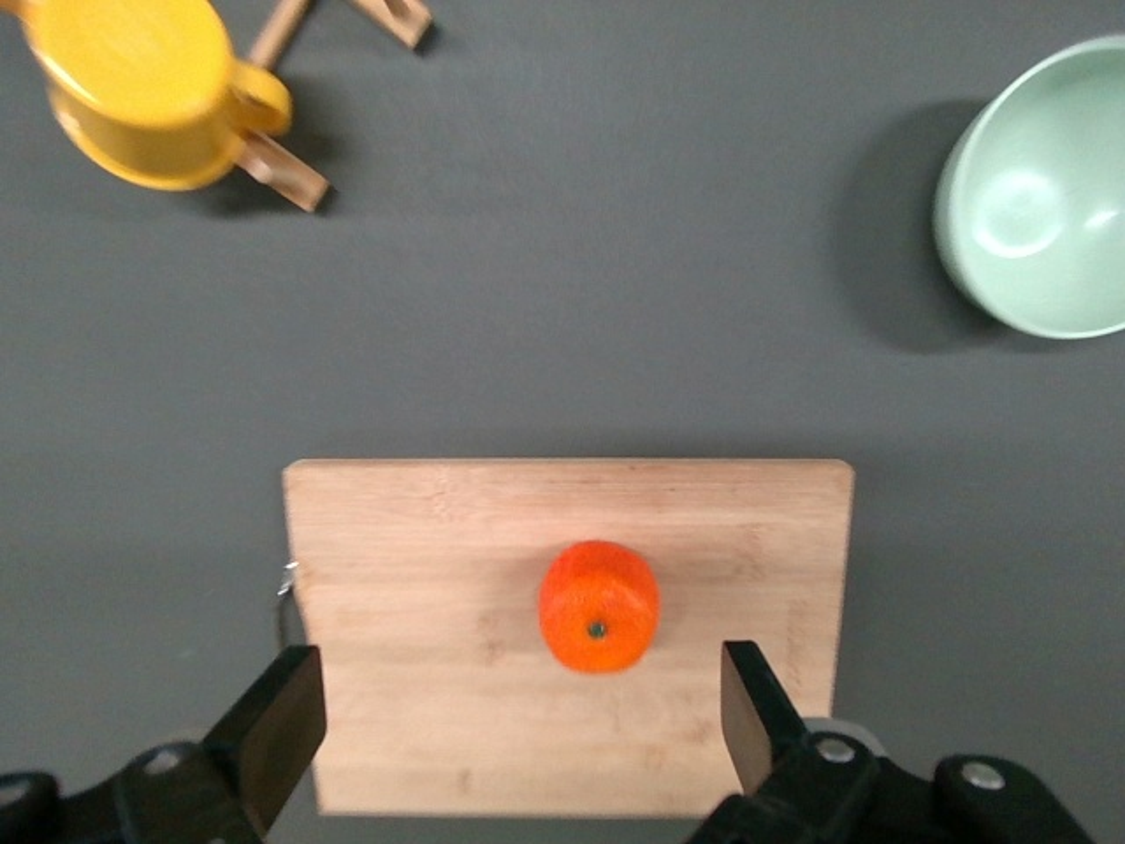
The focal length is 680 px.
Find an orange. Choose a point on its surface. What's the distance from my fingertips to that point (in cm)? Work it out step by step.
Where the fingertips would meet: pixel (525, 687), depth ≈ 16.4 cm
Orange: pixel (598, 607), depth ≈ 35.5 cm
Ahead = object depth - fingertip depth = 35.5 - 16.4 = 19.1 cm
Right of the fingertips ≈ 2.6 cm
Down from the fingertips ≈ 3.0 cm
Total distance = sqrt(ahead^2 + right^2 + down^2) = sqrt(19.1^2 + 2.6^2 + 3.0^2) = 19.5 cm
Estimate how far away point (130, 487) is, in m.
0.411
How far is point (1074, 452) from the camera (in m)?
0.402
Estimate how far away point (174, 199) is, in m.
0.375
